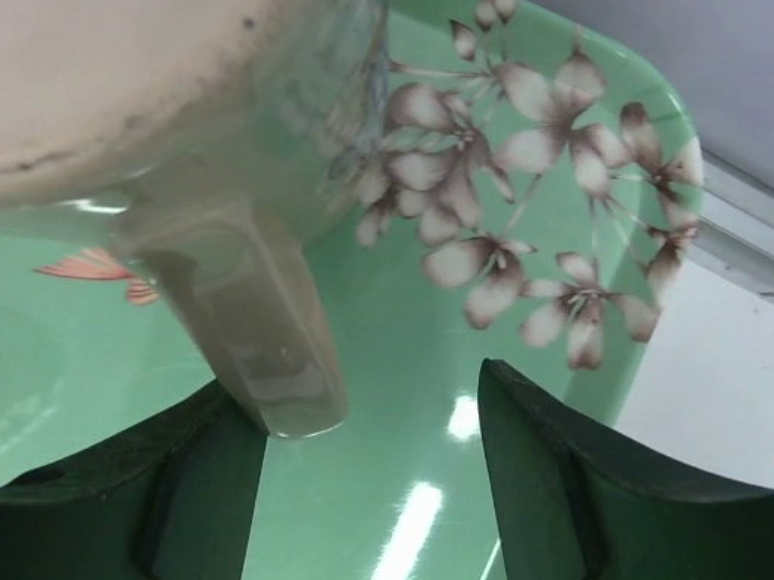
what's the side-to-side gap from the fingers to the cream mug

The sideways correction needed to align the end effector with the cream mug is 0.015 m to the left.

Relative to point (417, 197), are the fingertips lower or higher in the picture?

In the picture, the fingertips appear lower than point (417, 197).

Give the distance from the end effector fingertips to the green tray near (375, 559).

Straight-line range from the fingertips to the green tray: 0.084 m.

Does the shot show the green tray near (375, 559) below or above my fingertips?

In the shot, the green tray near (375, 559) is below the fingertips.

